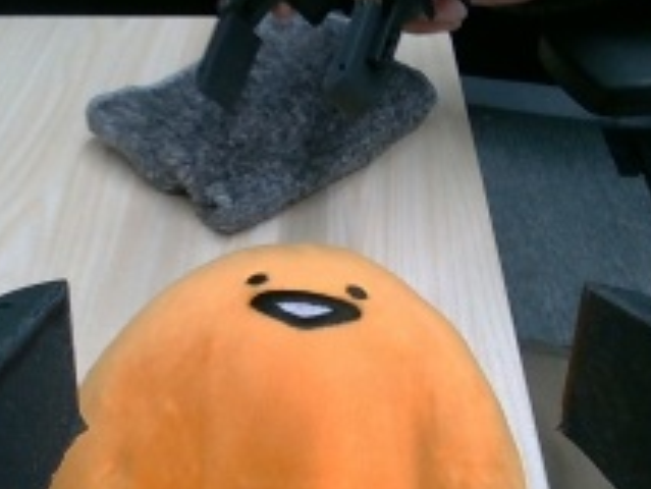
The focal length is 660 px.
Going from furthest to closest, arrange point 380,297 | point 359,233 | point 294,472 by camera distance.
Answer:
point 359,233
point 380,297
point 294,472

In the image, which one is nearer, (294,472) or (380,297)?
(294,472)

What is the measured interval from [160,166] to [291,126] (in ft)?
0.230

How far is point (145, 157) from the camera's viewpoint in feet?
1.111

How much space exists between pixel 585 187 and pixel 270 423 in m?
1.380

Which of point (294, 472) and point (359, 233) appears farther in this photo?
point (359, 233)

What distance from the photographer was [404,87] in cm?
37.9

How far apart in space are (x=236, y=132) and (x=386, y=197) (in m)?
0.084

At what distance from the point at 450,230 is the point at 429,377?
0.593ft

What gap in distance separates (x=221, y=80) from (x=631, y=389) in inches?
9.50

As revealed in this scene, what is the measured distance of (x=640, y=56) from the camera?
1.155 ft

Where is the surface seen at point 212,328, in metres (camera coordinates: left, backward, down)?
(0.027, -0.158, 0.020)

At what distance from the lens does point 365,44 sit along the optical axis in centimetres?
24.7

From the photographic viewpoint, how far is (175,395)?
14.7cm

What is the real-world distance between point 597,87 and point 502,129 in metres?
1.233

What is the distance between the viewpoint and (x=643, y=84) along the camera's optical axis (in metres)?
0.339

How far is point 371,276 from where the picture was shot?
0.183 meters

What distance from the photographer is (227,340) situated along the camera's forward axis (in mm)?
153

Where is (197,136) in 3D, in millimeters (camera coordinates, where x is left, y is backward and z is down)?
(66, -337, -55)

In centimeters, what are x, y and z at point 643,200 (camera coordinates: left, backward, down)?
(-62.2, -137.4, -8.6)

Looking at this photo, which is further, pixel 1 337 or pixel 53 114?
pixel 53 114

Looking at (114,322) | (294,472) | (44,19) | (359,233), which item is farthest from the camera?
(44,19)

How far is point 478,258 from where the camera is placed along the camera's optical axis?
32.0cm
